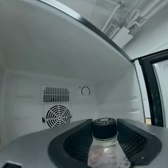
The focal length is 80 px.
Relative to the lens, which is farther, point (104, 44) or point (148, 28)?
point (148, 28)

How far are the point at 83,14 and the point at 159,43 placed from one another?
2.293 meters

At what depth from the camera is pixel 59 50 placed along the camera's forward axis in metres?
0.141

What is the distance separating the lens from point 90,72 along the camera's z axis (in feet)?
0.825

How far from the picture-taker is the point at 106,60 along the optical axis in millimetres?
179

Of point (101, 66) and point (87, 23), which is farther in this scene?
point (101, 66)

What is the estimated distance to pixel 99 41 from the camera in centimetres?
12.2

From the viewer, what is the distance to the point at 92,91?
1.167ft

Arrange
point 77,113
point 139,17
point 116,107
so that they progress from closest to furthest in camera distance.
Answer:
point 116,107, point 77,113, point 139,17

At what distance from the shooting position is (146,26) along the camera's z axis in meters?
1.397

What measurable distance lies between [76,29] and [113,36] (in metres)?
2.478

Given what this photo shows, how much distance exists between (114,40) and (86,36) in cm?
252.4

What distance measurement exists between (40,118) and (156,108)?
34.4cm

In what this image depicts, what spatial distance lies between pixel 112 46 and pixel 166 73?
190 mm

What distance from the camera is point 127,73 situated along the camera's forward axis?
0.234 m

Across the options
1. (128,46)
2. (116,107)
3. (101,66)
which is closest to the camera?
(101,66)

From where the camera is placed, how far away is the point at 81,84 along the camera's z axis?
1.087ft

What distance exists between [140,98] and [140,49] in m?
2.445

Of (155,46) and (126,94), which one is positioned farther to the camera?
(155,46)

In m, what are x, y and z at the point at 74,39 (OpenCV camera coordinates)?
(-0.019, -0.072, 0.117)

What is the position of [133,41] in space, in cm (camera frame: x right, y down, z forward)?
(161.2, -150.1, 200.1)

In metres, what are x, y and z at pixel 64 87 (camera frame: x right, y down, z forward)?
(-0.073, 0.014, 0.287)

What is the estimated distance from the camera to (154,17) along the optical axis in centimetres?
105.4
